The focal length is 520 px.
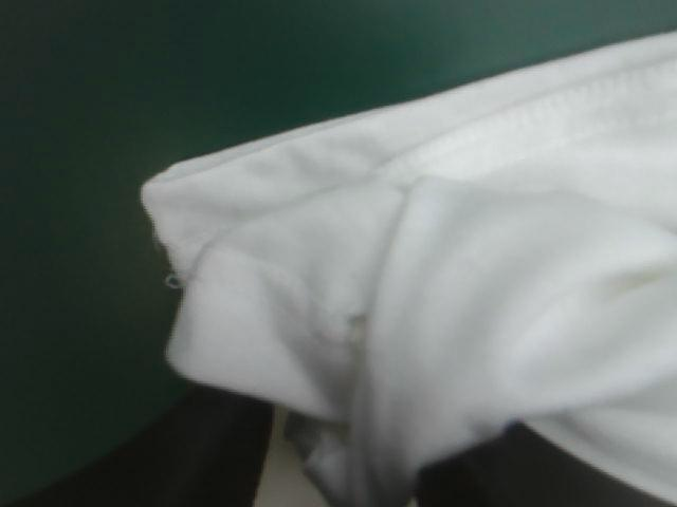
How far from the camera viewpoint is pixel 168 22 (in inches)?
4.16

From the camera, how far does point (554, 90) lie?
11.1cm

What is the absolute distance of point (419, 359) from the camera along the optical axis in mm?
99

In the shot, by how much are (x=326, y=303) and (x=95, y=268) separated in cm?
5.6

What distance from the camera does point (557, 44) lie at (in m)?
0.102

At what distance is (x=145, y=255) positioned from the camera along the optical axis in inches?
4.81

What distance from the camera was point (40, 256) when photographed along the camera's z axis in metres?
0.124

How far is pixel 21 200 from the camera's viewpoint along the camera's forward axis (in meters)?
0.120

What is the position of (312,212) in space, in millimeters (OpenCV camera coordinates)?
(-5, -3, 121)

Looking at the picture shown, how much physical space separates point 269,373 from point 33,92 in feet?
0.253

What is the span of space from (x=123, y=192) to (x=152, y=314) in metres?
0.031

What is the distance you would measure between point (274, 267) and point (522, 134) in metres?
0.062

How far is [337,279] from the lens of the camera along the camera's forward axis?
4.59 inches

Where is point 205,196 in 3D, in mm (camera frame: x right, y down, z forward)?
(-30, -7, 122)

